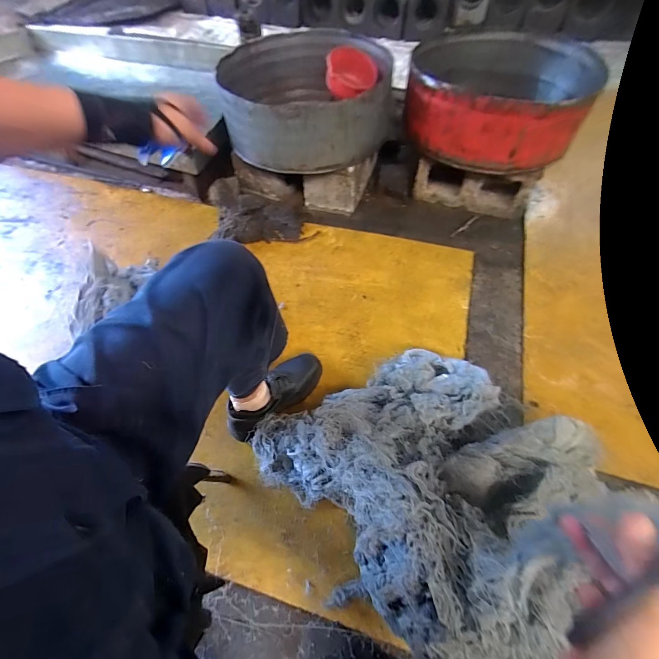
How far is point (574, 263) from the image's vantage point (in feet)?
3.454

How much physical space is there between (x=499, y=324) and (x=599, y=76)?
886 millimetres

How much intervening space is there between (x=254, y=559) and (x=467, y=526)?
414 millimetres

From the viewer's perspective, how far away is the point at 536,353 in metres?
0.900

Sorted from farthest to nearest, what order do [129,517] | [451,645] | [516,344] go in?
[516,344]
[451,645]
[129,517]

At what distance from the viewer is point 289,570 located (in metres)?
0.663

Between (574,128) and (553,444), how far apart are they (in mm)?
853

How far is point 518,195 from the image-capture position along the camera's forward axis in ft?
3.662

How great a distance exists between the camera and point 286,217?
117.3 cm

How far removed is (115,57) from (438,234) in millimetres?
1888

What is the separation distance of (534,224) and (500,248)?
0.167 m

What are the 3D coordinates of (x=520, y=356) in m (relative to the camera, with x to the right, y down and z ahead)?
(0.504, 0.070, 0.901)

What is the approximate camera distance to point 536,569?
1.176ft

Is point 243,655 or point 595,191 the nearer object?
point 243,655

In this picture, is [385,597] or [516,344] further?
[516,344]

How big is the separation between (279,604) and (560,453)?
0.583 meters

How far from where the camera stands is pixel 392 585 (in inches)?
22.46

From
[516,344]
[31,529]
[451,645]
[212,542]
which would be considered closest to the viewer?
[31,529]

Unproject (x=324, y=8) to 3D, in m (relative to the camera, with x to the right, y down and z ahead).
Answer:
(-0.029, -1.952, 2.085)

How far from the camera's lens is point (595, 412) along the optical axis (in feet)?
2.635

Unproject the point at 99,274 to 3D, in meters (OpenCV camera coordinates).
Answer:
(-0.548, -0.132, 0.818)

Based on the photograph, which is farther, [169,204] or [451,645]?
[169,204]

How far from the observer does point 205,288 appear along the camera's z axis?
43.1 centimetres
